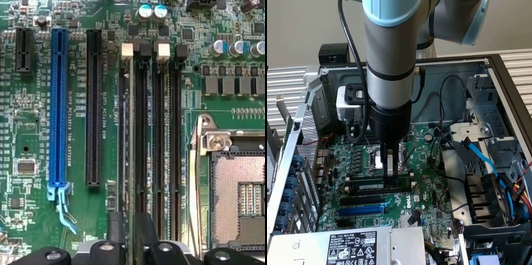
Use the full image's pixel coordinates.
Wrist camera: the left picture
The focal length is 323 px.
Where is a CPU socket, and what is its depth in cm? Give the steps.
Pixel: (253, 188)
Edges: (250, 250), (251, 151)
Span in the image = sqrt((251 - 250)^2 + (250 - 151)^2) = 99 px
Physical span: about 5.9 cm
Distance = focal length * physical span / span in the image = 323 * 5.9 / 99 = 19.2 cm
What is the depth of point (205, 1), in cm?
19.6
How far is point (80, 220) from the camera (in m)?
0.19
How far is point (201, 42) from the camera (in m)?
0.20
